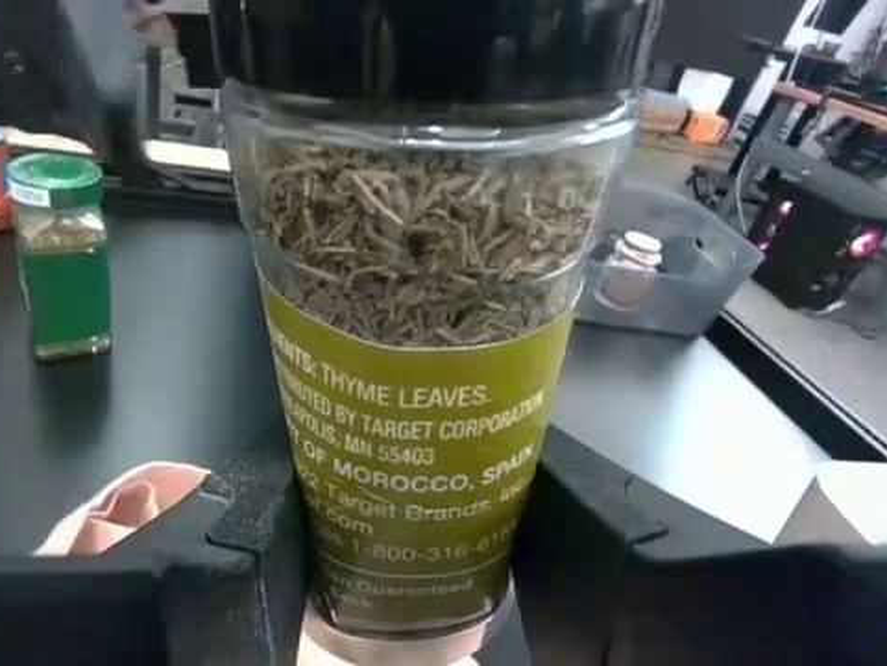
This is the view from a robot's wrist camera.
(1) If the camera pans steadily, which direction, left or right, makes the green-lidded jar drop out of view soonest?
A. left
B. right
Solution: B
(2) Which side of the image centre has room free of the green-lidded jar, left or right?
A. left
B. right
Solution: B
